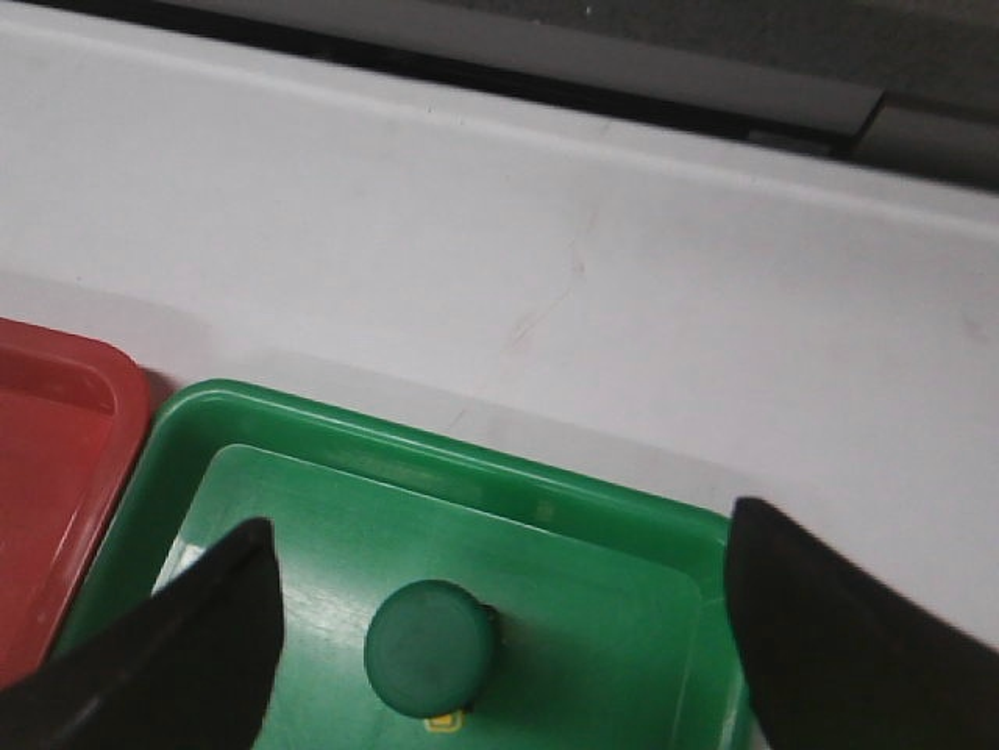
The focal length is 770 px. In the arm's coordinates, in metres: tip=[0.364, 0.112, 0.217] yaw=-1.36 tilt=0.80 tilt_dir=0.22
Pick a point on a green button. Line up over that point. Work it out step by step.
Green button: pixel (431, 636)
Where the gripper would land: (522, 661)
Error right in the picture ≈ -0.026 m
Error up in the picture ≈ 0.003 m
Picture right, in the arm's axes = (cos(yaw), sin(yaw)) = (cos(-1.36), sin(-1.36)) = (0.209, -0.978)
Picture up, in the arm's axes = (-sin(yaw), cos(yaw)) = (0.978, 0.209)
Move = error right × picture right + error up × picture up = -0.026 × (0.209, -0.978) + 0.003 × (0.978, 0.209) = (-0.002, 0.026) m
New position = tip + move = (0.364, 0.112) + (-0.002, 0.026) = (0.362, 0.138) m
Length of the move = √((-0.002)² + 0.026²) = 0.026 m
Lined up before the move (within 0.02 m)? 0.026 ≥ 0.02, so no
